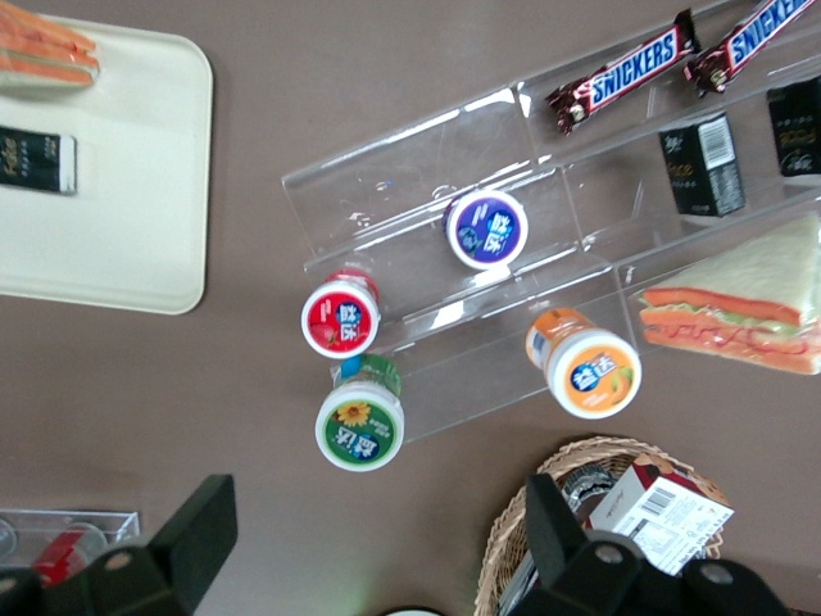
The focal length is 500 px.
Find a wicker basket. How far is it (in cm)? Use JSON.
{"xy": [506, 551], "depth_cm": 54.9}
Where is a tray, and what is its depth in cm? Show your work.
Pixel: (121, 244)
Edges: (97, 304), (109, 26)
Span in the image = √((109 − 97)² + (304 − 26)²) = 278 px
Physical span ≈ 26.8 cm
Depth = focal length × physical span / span in the image = 500 × 26.8 / 278 = 48.2 cm
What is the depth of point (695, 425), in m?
0.565
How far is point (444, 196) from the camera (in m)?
0.500
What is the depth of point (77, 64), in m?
0.445
